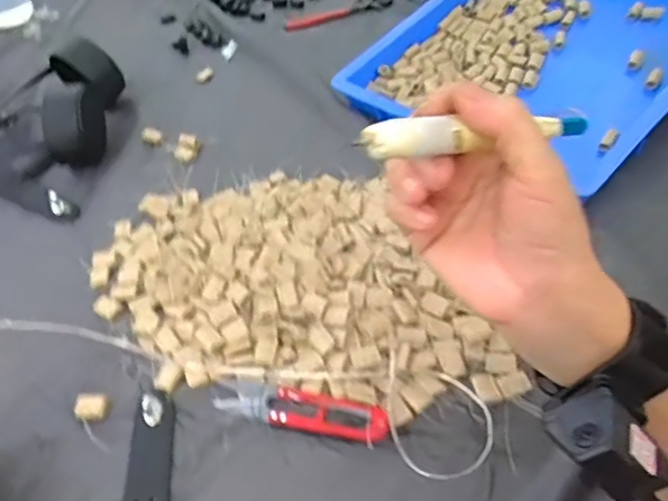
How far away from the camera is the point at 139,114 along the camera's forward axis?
68.0 cm

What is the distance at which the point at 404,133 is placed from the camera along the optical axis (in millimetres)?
259

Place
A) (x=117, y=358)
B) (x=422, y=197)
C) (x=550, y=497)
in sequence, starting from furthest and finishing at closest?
1. (x=117, y=358)
2. (x=550, y=497)
3. (x=422, y=197)

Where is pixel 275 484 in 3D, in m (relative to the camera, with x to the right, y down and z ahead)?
(-0.036, 0.143, 0.383)

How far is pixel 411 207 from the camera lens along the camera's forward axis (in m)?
0.29

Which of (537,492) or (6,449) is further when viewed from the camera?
(6,449)

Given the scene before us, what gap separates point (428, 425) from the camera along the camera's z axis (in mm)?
398

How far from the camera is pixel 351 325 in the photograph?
0.43 m

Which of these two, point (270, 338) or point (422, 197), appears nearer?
point (422, 197)

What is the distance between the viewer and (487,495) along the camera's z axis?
37.0 centimetres

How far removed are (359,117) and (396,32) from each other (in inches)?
5.75

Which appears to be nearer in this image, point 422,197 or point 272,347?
point 422,197

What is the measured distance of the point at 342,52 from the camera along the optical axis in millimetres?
704

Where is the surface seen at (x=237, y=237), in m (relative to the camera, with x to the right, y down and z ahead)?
(-0.078, -0.010, 0.503)

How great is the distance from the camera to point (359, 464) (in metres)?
0.38

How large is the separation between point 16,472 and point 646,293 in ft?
1.59

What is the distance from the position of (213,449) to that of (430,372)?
0.492 ft

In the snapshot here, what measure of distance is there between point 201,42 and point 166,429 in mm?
522

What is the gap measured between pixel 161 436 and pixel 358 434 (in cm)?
12.8

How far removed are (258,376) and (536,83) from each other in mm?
397

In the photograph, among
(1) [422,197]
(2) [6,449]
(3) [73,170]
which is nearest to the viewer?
(1) [422,197]

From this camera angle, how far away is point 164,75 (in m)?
0.73

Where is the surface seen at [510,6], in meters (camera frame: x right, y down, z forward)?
(0.194, -0.269, 0.698)
